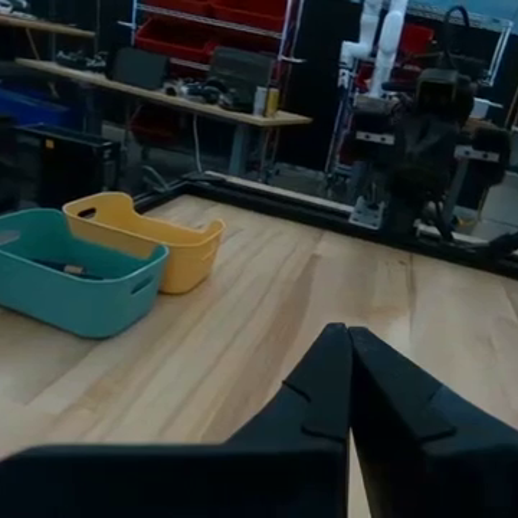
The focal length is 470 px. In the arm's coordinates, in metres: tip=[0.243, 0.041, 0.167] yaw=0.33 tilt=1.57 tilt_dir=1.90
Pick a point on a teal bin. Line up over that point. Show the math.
Teal bin: pixel (95, 300)
Where the gripper would land: below the picture
Gap right in the picture: about -0.147 m
Gap up in the picture: about 0.233 m
Picture right, in the arm's axes = (cos(yaw), sin(yaw)) = (cos(0.33), sin(0.33)) = (0.946, 0.324)
Picture up, in the arm's axes = (-sin(yaw), cos(yaw)) = (-0.324, 0.946)
Move = gap right * picture right + gap up * picture up = -0.147 * (0.946, 0.324) + 0.233 * (-0.324, 0.946) = (-0.215, 0.173) m
Target = tip + move = (0.243, 0.041) + (-0.215, 0.173) = (0.028, 0.214) m
Distance to move = sqrt((-0.215)^2 + 0.173^2) = 0.276 m
Already lined up (within 0.02 m)? 0.276 >= 0.02, so no
